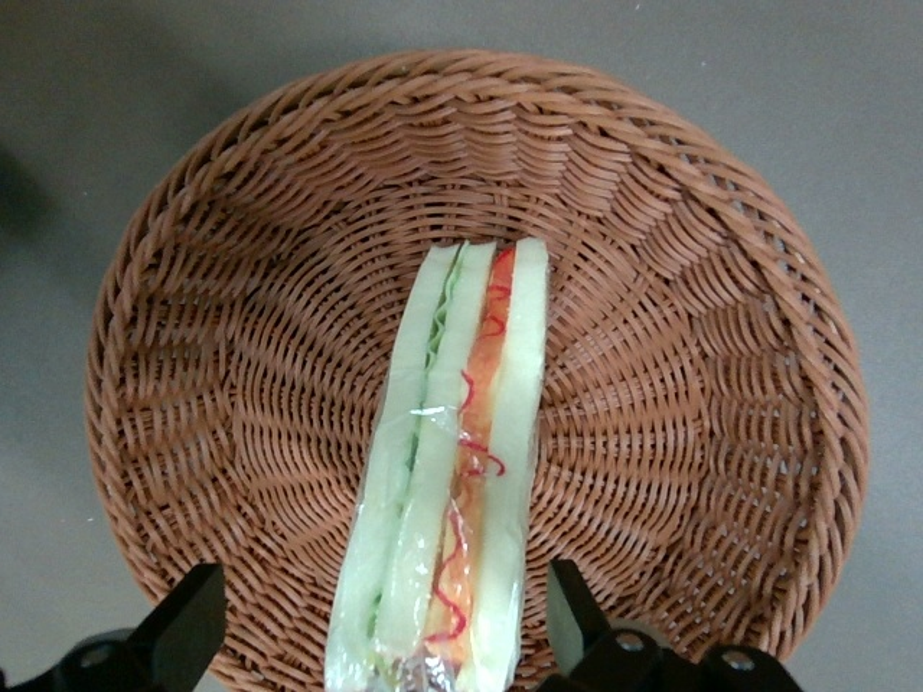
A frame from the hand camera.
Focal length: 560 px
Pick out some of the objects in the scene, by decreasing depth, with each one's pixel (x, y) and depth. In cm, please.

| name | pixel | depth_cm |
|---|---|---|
| brown wicker basket | [703, 459] | 24.0 |
| wrapped sandwich | [429, 596] | 14.5 |

